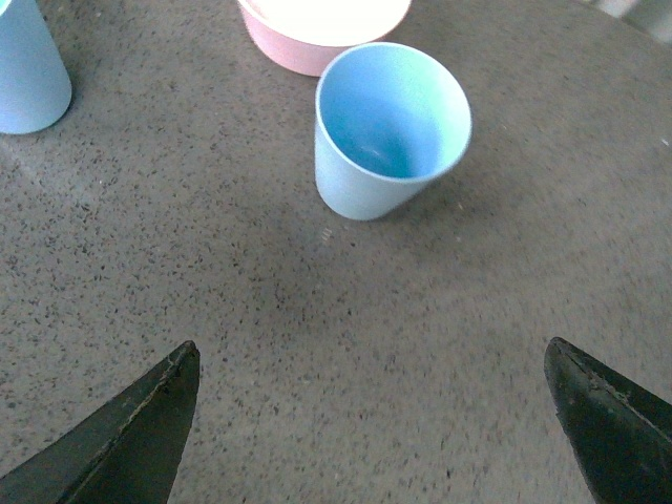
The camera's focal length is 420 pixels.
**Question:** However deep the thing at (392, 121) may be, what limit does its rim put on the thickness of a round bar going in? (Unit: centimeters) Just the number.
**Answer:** 7.2

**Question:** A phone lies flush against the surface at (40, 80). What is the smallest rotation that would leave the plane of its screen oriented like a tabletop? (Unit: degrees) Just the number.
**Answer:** 84

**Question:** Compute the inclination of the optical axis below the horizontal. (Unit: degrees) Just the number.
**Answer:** 70

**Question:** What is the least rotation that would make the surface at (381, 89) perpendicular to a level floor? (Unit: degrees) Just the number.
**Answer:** 15

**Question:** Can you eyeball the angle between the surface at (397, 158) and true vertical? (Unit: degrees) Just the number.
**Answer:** 6

